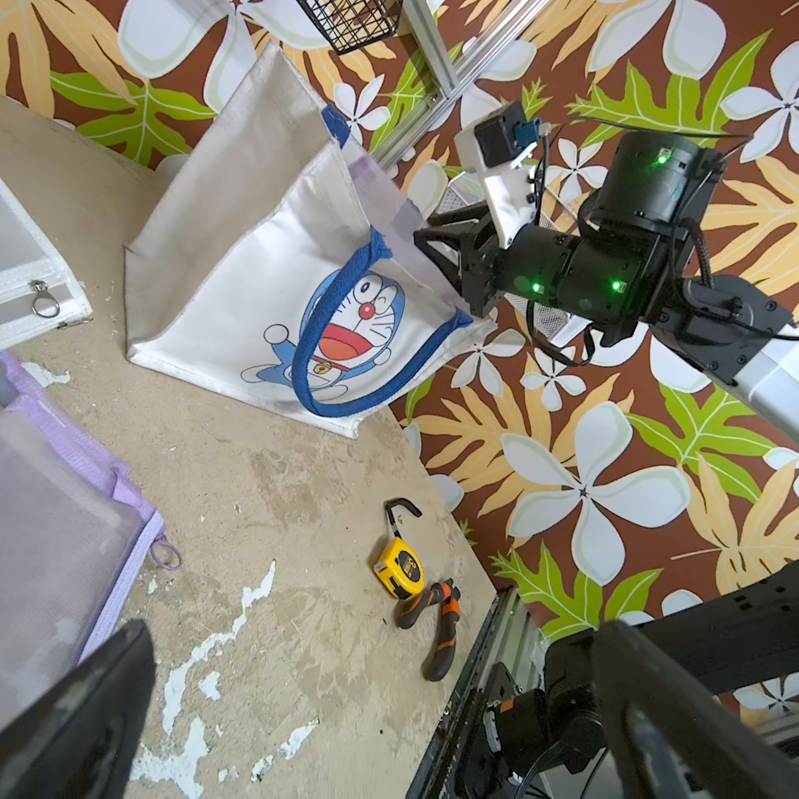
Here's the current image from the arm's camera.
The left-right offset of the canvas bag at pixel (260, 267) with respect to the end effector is 3.7 inches left.
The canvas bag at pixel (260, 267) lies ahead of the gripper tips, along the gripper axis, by 12.0 inches.
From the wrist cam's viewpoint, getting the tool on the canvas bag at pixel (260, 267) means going up.
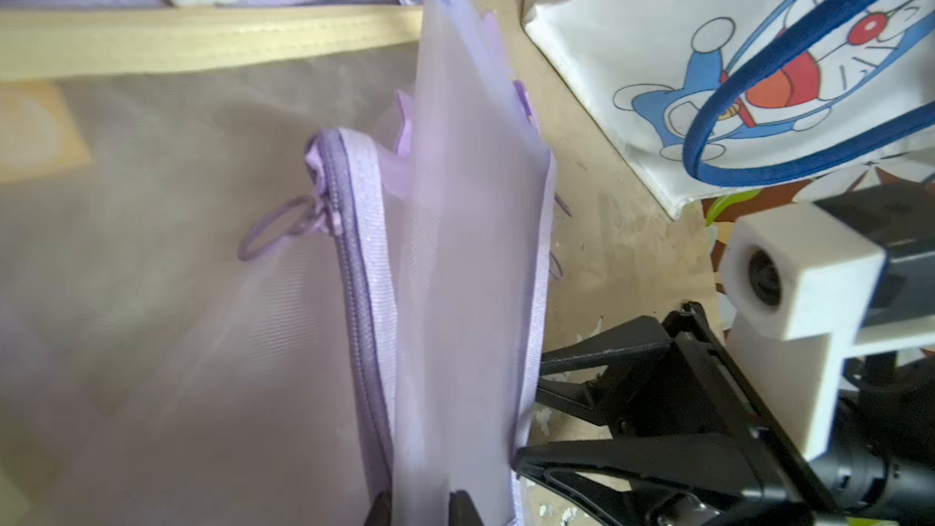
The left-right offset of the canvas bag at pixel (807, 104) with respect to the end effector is 11.5 inches right.
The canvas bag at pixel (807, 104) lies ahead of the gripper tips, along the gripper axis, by 9.9 inches.
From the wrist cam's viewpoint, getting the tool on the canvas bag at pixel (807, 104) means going up.
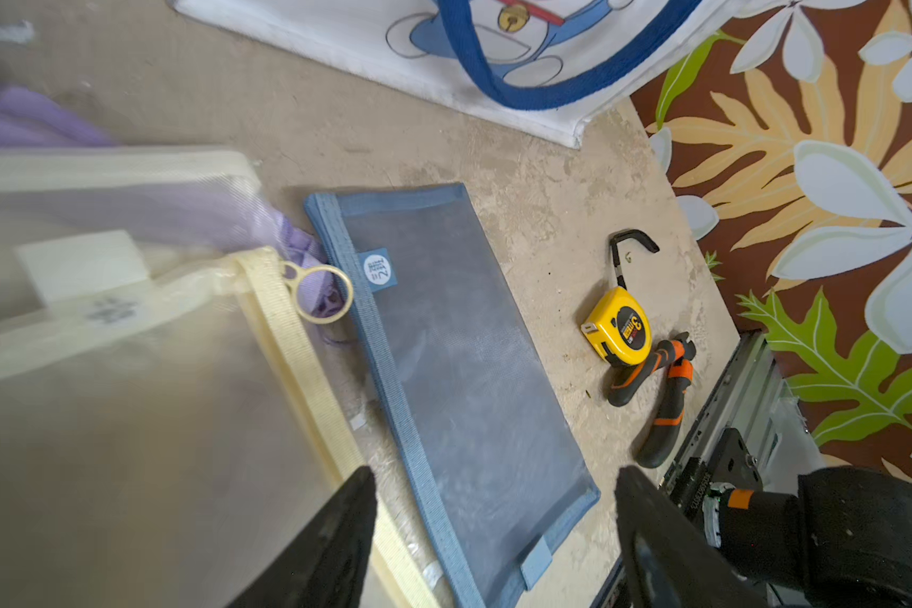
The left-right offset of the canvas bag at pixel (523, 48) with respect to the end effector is 0.7 inches right.
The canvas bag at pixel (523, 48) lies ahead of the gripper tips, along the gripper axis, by 8.6 inches.
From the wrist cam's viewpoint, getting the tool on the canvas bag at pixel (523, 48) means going up.
